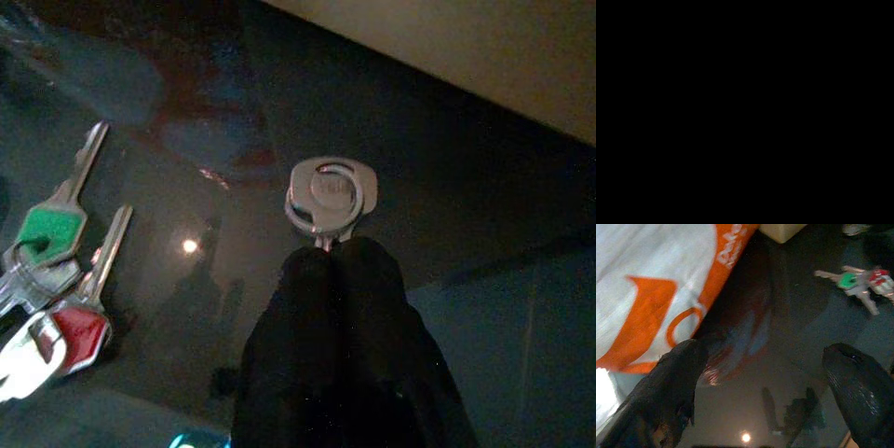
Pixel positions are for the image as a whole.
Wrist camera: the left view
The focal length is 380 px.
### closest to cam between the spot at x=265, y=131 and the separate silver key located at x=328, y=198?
separate silver key located at x=328, y=198

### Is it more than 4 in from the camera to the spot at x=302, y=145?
Yes

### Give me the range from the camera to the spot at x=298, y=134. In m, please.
0.135

